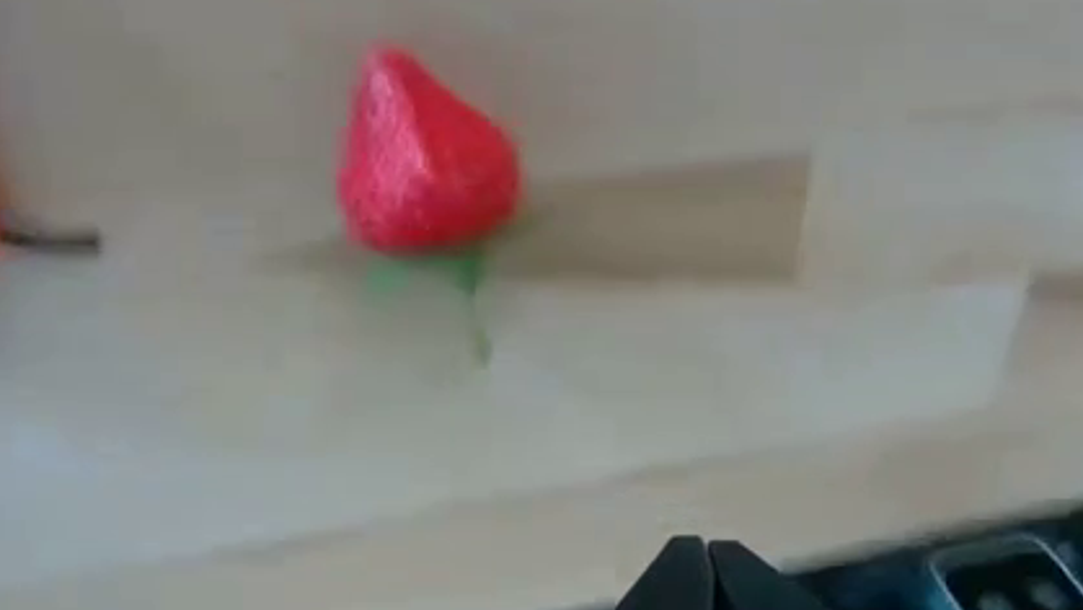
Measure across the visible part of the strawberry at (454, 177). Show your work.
Physical size ≈ 3.1 cm
Opposite edges: (383, 253), (500, 129)
Size in the image = √((500 - 383)² + (253 - 129)²) = 170 px
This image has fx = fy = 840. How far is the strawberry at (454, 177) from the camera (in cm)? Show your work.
Distance = focal length × physical size / size in the image = 840 × 3.1 / 170 = 15.3 cm
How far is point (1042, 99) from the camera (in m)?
0.193
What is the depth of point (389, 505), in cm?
21.6
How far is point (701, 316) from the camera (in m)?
0.205
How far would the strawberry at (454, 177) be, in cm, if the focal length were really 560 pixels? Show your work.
Distance = focal length × physical size / size in the image = 560 × 3.1 / 170 = 10.2 cm
